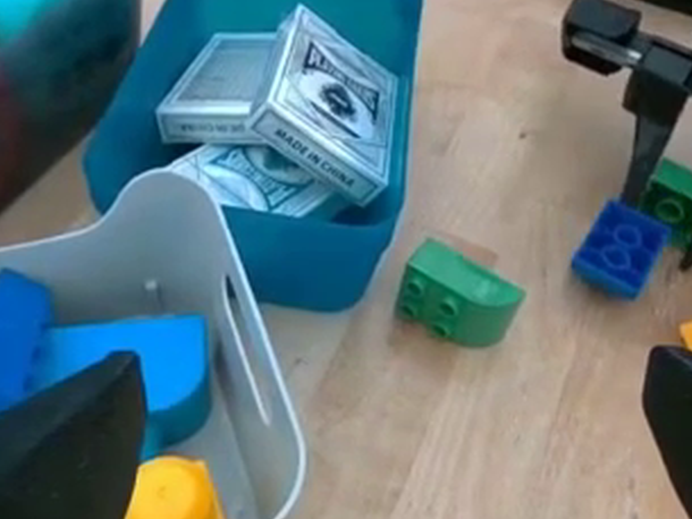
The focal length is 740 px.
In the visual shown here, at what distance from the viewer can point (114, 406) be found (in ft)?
0.304

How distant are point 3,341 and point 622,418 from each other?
246mm

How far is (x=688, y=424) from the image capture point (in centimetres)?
9.7

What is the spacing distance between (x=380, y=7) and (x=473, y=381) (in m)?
0.205

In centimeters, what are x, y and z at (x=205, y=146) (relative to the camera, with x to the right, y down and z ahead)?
(-6.9, -5.5, 35.6)

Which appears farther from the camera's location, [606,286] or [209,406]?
[606,286]

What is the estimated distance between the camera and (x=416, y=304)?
1.057ft

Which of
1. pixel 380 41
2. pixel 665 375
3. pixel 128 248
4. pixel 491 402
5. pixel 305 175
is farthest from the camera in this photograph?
pixel 380 41

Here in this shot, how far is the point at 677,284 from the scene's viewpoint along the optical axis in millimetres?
363

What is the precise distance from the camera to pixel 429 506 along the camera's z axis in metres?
0.280

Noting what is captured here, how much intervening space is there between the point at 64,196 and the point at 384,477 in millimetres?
204

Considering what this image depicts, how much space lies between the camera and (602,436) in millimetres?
307

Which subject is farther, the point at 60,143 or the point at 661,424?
the point at 60,143

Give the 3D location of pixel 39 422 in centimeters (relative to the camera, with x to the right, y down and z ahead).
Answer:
(-3.4, 1.8, 8.0)

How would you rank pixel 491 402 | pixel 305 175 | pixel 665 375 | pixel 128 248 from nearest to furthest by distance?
pixel 665 375 < pixel 128 248 < pixel 491 402 < pixel 305 175

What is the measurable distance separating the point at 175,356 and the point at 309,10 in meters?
0.195

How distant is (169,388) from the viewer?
0.257m

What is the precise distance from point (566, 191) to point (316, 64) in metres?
0.151

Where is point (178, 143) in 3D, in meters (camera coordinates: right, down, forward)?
(-0.085, -0.059, 0.369)

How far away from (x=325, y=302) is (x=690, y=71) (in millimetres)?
204

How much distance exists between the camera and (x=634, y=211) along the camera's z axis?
1.162ft

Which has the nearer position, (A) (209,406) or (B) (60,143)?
(A) (209,406)

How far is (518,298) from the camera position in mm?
309
